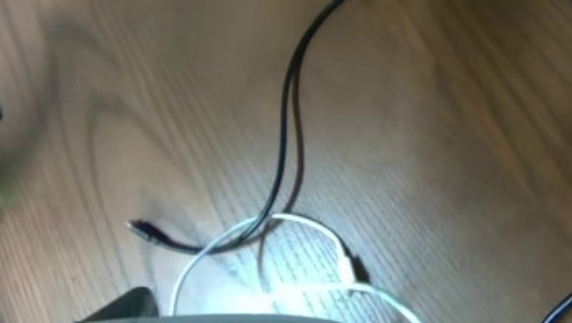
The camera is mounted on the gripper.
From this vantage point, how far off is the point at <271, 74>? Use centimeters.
39.2 centimeters
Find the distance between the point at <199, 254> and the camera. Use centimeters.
39.2 centimeters
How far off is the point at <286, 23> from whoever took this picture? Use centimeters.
39.4 centimeters
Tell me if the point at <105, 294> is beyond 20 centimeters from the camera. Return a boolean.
true
